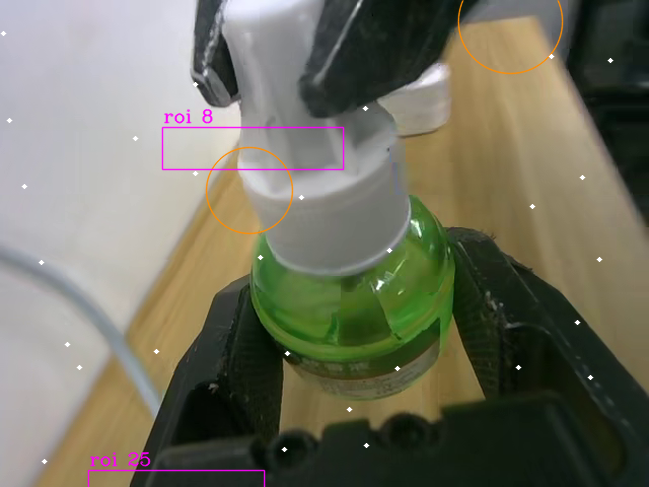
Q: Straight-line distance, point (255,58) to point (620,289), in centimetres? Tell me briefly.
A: approx 23.9 centimeters
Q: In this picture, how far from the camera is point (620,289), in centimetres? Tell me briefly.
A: Estimated at 21.6 centimeters.
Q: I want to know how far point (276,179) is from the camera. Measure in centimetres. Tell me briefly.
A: Close to 6.1 centimeters.
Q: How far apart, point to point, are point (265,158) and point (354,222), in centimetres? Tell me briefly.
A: My estimate is 1.7 centimeters.
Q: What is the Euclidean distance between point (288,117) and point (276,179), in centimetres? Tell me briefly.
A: 0.9 centimeters or so.
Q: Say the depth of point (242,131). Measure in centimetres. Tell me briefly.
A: I'd estimate 6.3 centimeters.
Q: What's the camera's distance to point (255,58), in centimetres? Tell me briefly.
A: About 5.7 centimeters from the camera.
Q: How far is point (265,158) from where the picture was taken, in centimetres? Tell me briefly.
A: Close to 6.1 centimeters.
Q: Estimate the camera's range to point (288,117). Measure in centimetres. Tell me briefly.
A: Somewhere near 5.9 centimeters.
